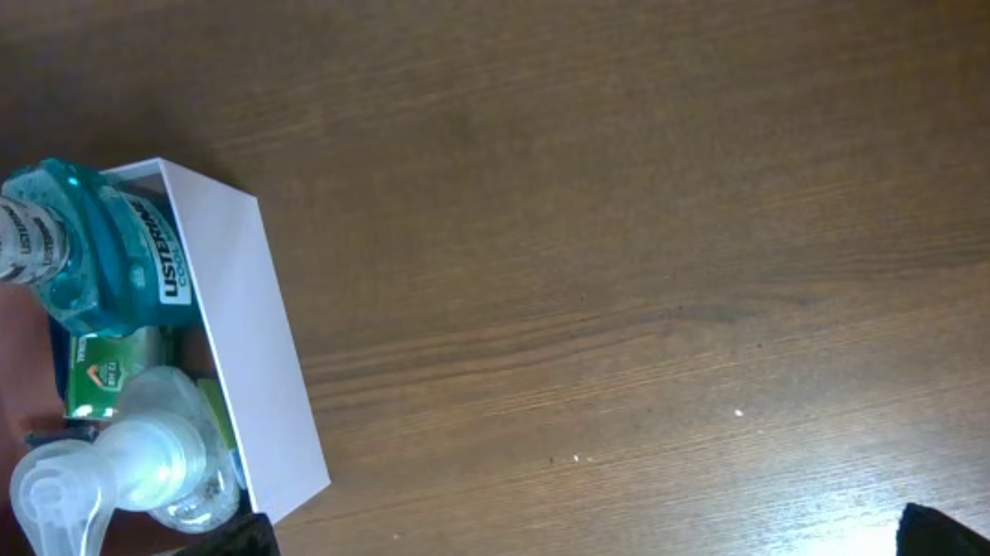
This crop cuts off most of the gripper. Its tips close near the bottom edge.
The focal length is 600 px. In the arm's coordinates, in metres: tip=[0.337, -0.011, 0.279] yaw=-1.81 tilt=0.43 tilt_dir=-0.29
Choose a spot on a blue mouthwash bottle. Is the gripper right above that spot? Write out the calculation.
Blue mouthwash bottle: pixel (81, 240)
Going straight down, the gripper lands at: (557, 386)
Error right in the picture ≈ -0.198 m
Error up in the picture ≈ 0.072 m
Picture right, in the arm's axes = (cos(yaw), sin(yaw)) = (cos(-1.81), sin(-1.81)) = (-0.237, -0.972)
Picture up, in the arm's axes = (-sin(yaw), cos(yaw)) = (0.972, -0.237)
Move = error right × picture right + error up × picture up = -0.198 × (-0.237, -0.972) + 0.072 × (0.972, -0.237) = (0.117, 0.175) m
Target = tip + move = (0.337, -0.011) + (0.117, 0.175) = (0.454, 0.164) m
Length of the move = √(0.117² + 0.175²) = 0.211 m
Lined up (within 0.02 m)? 0.211 ≥ 0.02, so no
